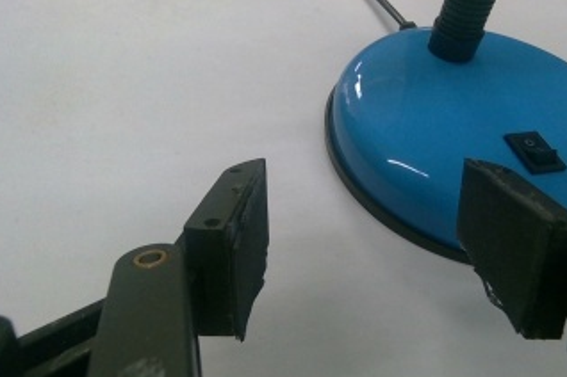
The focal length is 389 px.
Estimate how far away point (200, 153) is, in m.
0.17
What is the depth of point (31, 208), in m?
0.14
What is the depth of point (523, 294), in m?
0.07
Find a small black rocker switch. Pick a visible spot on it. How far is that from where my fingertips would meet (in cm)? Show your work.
Where the fingertips would meet: pixel (358, 190), depth ≈ 11.2 cm
Small black rocker switch: pixel (533, 150), depth ≈ 14.9 cm
Ahead = object depth - fingertip depth = 14.9 - 11.2 = 3.7 cm
Right of the fingertips ≈ 7.1 cm
Down from the fingertips ≈ -1.5 cm
Straight-line distance = √(ahead² + right² + down²) = √(3.7² + 7.1² + (-1.5)²) = 8.1 cm
